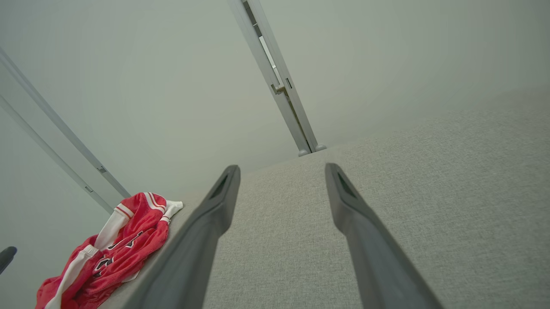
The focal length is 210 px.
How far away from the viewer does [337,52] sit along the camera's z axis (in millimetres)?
622

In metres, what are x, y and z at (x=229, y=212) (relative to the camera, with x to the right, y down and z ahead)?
(-0.019, 0.025, 0.090)

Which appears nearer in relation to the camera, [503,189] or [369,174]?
[503,189]

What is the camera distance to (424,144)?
33.5 cm

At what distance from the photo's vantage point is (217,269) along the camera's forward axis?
0.30 meters

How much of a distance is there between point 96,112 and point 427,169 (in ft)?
3.89

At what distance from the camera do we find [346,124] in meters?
0.73

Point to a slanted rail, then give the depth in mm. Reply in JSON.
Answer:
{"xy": [62, 126], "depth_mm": 970}

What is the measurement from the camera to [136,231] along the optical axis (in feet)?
1.46

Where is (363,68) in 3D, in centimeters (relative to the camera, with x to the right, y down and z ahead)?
(26.2, -25.4, 62.8)

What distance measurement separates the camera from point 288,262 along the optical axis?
25.9 centimetres

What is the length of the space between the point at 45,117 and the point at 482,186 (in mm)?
1491

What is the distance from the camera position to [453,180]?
0.26m

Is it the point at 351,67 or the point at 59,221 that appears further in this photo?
the point at 59,221

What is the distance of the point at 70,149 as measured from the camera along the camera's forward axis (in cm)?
99.3

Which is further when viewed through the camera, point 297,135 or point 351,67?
point 297,135

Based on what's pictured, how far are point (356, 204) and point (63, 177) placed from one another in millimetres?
1322

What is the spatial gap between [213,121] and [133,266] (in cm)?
55.6
